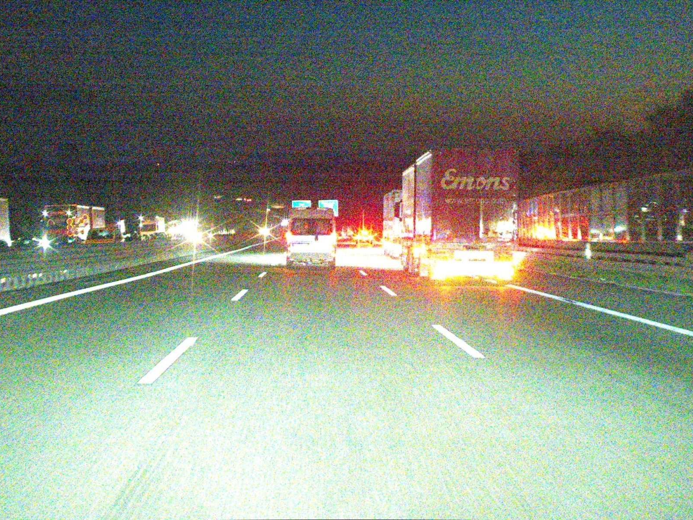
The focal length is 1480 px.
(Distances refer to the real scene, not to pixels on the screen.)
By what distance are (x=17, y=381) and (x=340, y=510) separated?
7704mm

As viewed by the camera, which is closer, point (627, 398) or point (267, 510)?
point (267, 510)

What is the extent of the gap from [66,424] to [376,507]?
4.14 m

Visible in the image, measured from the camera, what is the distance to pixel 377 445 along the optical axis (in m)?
10.8

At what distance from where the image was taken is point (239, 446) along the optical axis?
1067cm

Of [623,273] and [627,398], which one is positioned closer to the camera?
[627,398]

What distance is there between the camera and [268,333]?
2269 centimetres

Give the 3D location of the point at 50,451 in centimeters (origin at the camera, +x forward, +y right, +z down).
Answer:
(1032, -206, 132)

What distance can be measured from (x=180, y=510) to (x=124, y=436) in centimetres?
297

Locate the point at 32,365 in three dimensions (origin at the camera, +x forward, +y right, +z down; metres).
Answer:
(16.62, -3.52, 1.18)

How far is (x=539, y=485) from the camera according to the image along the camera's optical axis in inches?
360

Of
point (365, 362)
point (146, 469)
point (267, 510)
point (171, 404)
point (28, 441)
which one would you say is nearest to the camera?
point (267, 510)

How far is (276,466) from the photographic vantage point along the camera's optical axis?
9.85 metres

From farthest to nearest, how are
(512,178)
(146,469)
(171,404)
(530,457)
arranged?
(512,178) > (171,404) > (530,457) > (146,469)

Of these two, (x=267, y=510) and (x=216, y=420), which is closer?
(x=267, y=510)

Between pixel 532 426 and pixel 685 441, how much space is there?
1.31 metres

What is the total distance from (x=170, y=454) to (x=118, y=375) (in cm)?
556

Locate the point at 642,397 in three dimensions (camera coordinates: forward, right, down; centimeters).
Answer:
(1425, 284, 131)

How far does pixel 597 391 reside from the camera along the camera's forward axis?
1472 cm

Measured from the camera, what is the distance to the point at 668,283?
4104 cm

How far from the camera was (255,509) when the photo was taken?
814cm

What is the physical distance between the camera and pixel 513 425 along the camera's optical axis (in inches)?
472

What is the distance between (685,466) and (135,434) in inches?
162
